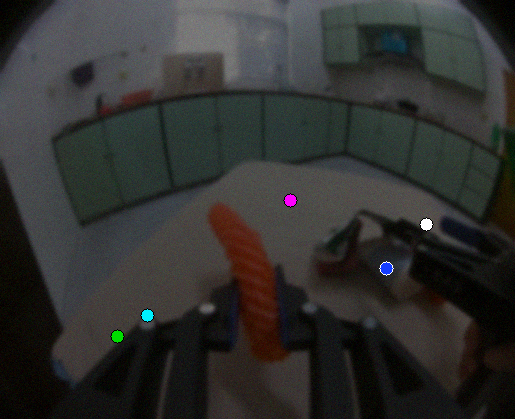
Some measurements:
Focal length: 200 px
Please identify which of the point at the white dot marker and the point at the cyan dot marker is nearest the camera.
point at the cyan dot marker

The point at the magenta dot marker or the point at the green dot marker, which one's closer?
point at the green dot marker

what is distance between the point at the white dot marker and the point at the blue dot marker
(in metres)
0.216

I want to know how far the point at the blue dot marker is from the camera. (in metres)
0.164

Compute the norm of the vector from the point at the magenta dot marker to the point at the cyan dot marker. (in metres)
0.285

